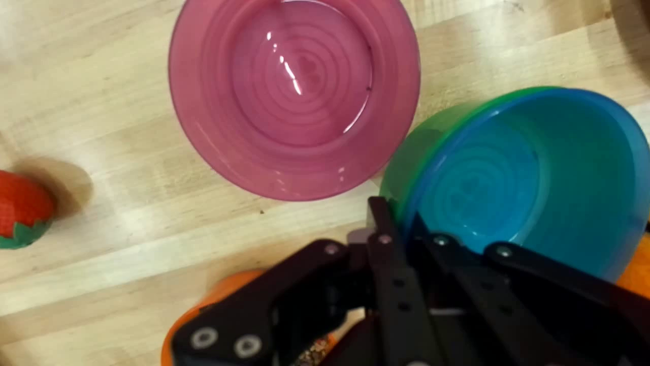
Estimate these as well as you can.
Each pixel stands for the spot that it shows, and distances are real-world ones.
The distance of point [371, 64] from point [297, 218] is about 0.112 metres.
The distance of point [315, 190] from point [95, 126] is about 0.146 metres.
The distance of point [77, 322] from point [260, 109] is about 0.234 metres.
The distance from the camera to point [371, 64] is 0.216 metres.
Point [493, 330] and point [95, 126] differ in depth, and the closer of them is point [493, 330].
Of point [77, 322] and point [297, 218], the camera is farther from point [77, 322].
As far as I can tell, point [315, 190] is 0.231 metres from the camera.
Point [260, 109] is at a depth of 0.226 metres.
